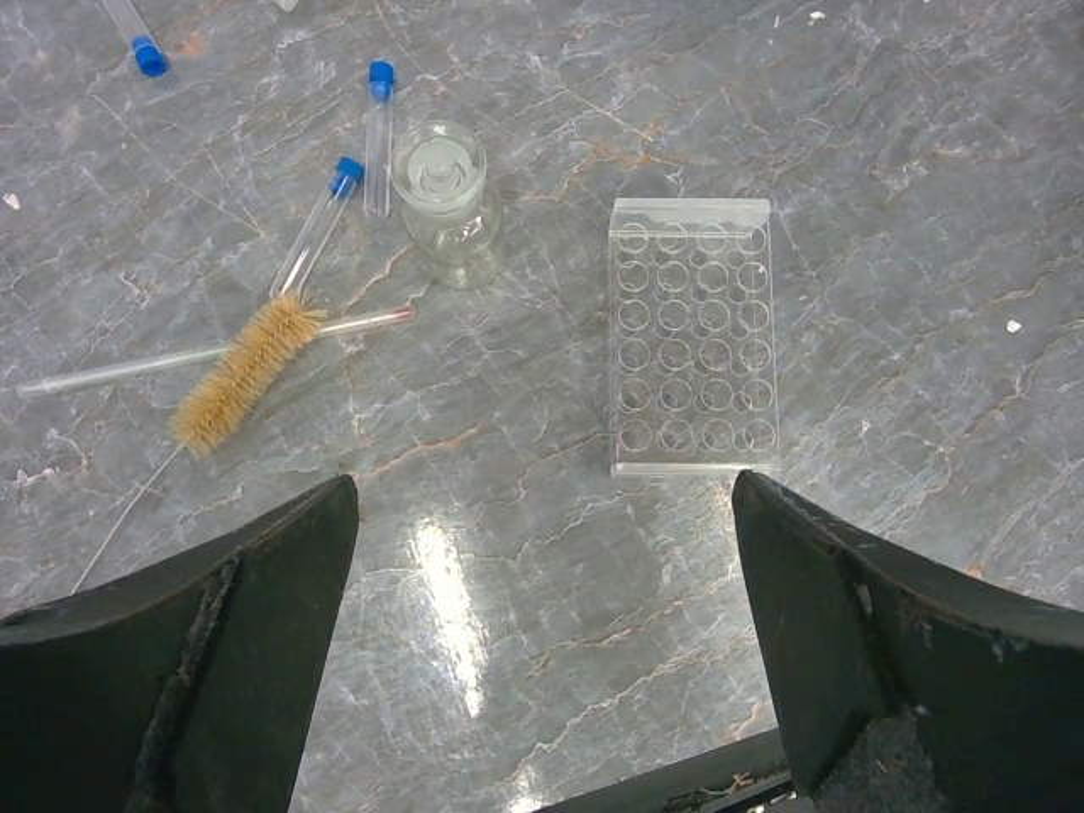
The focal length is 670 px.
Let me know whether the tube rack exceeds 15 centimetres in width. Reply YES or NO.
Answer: NO
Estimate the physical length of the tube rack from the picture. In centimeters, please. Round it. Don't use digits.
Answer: thirteen centimetres
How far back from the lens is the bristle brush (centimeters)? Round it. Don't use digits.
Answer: thirty-two centimetres
